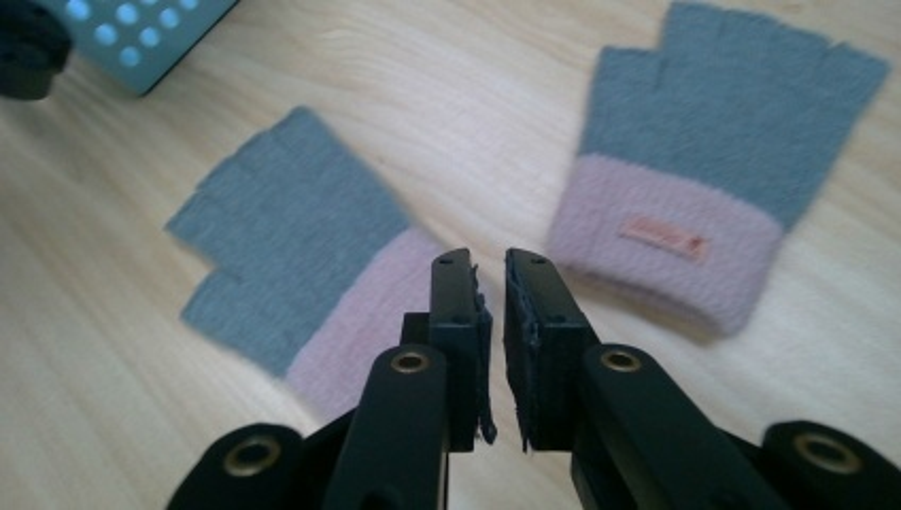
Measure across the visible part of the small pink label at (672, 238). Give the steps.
Real size ≈ 3.2 cm
Opposite edges: (625, 222), (707, 251)
Size in pixels = √((707 - 625)² + (251 - 222)²) = 87 px
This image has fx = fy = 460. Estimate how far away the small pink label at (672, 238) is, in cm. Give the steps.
Depth = focal length · real size / size in pixels = 460 · 3.2 / 87 = 16.9 cm
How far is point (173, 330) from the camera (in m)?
0.215
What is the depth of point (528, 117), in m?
0.226
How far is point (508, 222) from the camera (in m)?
0.209
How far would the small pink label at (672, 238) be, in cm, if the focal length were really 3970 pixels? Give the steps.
Depth = focal length · real size / size in pixels = 3970 · 3.2 / 87 = 146.0 cm
